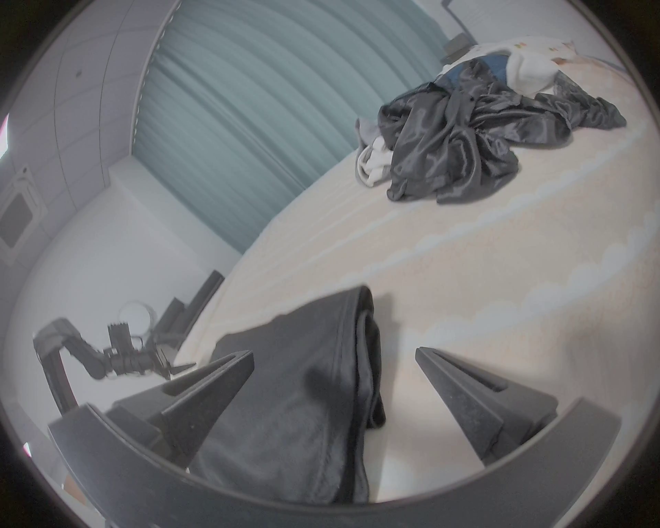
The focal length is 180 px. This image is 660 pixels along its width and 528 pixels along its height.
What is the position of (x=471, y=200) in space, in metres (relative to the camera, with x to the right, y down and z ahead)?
(0.126, -0.058, 0.129)

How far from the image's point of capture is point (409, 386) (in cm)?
8.2

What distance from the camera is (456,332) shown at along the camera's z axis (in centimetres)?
8.4

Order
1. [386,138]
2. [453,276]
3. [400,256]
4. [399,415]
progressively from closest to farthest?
[399,415]
[453,276]
[400,256]
[386,138]

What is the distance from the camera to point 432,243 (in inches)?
5.36

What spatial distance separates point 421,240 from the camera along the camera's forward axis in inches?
5.81

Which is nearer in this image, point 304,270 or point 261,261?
point 304,270

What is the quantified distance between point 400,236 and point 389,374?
127 millimetres

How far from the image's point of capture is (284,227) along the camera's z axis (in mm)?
720

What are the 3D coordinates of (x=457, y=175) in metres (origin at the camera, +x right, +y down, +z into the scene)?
(0.118, -0.084, 0.134)

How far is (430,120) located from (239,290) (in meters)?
0.639

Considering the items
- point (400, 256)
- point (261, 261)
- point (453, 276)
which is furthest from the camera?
point (261, 261)

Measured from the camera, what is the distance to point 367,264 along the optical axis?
0.180 m

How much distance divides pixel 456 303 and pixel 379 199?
209 millimetres

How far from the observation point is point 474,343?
72mm

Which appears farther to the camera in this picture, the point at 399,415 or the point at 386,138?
the point at 386,138

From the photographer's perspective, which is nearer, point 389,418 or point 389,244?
point 389,418

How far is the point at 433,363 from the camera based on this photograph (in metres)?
0.069

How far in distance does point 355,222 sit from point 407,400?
23.2 cm

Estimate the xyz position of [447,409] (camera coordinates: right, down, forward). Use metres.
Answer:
(0.057, 0.070, 0.061)

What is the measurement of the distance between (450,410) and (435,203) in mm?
176

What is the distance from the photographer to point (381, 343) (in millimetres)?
113

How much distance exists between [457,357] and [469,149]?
0.169 metres
